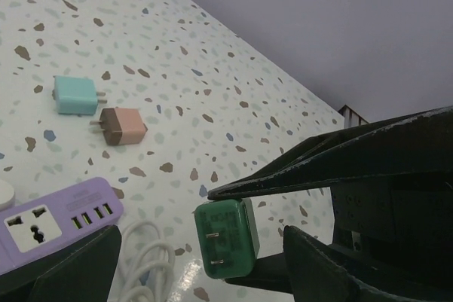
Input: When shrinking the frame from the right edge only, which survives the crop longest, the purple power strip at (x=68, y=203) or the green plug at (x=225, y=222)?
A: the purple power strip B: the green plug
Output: A
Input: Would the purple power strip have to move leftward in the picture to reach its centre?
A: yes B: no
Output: B
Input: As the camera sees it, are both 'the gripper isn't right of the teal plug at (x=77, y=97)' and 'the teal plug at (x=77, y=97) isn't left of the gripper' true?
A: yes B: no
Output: B
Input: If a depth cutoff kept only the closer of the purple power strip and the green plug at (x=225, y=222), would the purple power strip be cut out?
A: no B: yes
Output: B
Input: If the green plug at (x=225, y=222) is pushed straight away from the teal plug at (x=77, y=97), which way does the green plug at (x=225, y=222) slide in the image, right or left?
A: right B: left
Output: A
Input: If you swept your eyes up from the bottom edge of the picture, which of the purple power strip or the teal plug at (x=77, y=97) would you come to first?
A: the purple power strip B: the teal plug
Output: A
